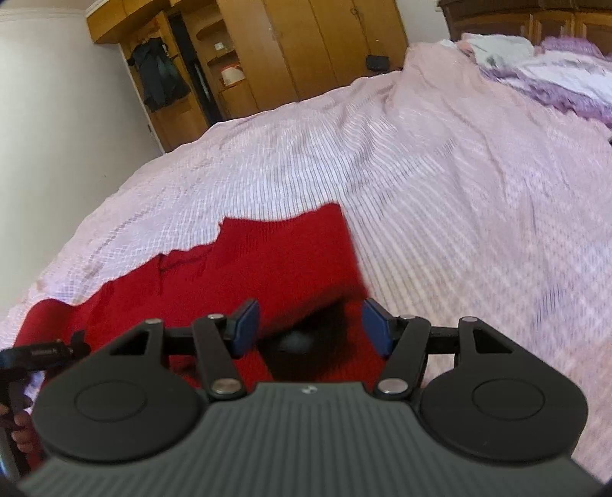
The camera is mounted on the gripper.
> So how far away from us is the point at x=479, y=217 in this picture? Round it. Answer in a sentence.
From where the picture was taken, the point at x=479, y=217 is about 0.25 m away.
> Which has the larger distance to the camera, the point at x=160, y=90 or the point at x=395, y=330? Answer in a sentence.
Of the pair the point at x=160, y=90 and the point at x=395, y=330, the one farther out is the point at x=160, y=90.
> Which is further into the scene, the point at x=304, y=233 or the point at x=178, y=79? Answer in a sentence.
Comparing the point at x=178, y=79 and the point at x=304, y=233, the more distant object is the point at x=178, y=79.
